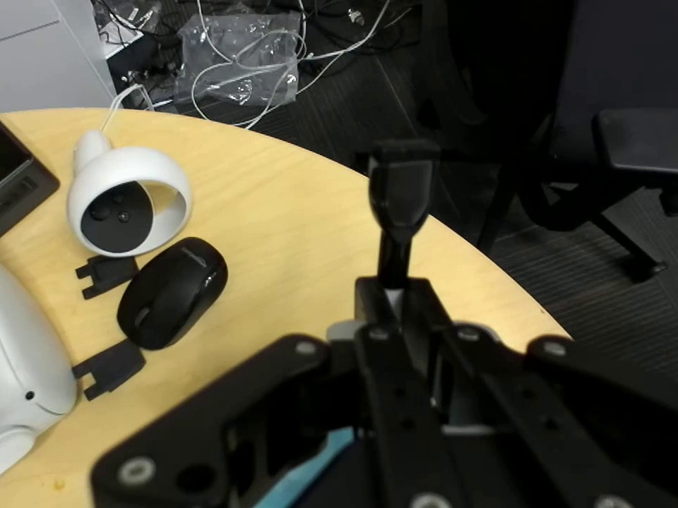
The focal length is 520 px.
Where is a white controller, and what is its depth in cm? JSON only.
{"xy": [131, 201], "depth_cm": 42.2}
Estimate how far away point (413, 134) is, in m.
1.293
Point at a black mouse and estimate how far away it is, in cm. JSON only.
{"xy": [173, 293], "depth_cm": 38.7}
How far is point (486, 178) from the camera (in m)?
1.234
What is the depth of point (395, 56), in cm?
138.0
